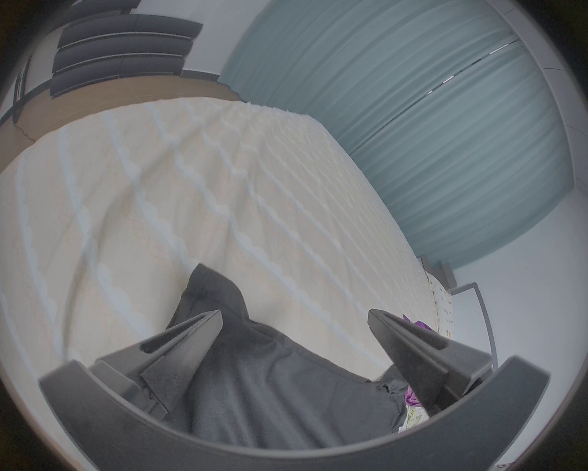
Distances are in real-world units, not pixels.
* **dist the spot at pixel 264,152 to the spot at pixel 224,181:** 15.4 centimetres
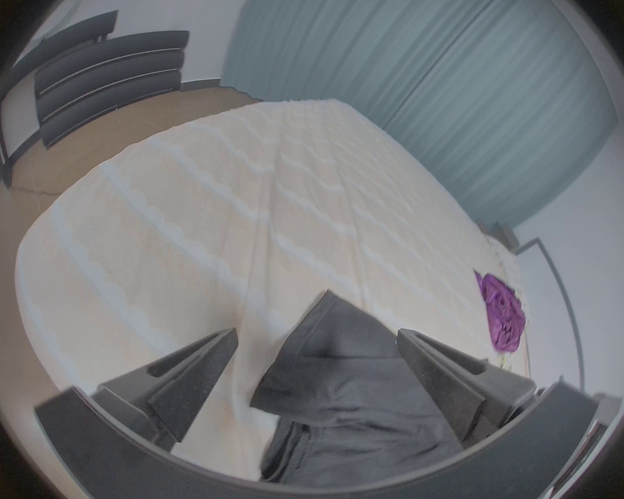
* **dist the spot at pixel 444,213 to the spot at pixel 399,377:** 72.1 centimetres
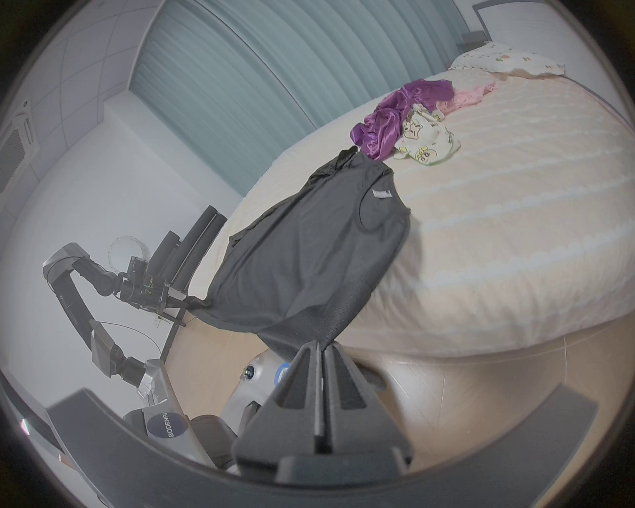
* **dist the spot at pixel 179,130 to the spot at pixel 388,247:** 287.4 centimetres
